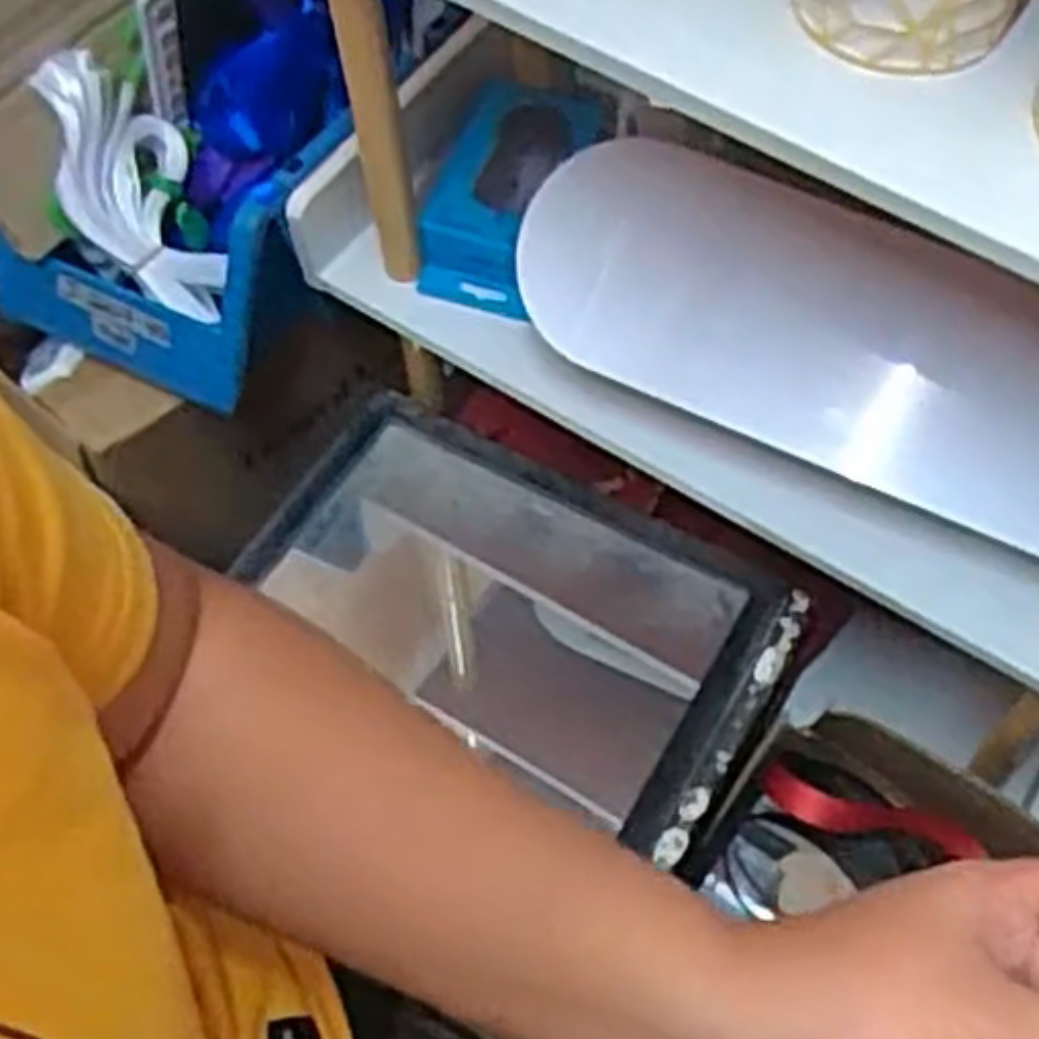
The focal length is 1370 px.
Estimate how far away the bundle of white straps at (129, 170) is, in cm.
92.9
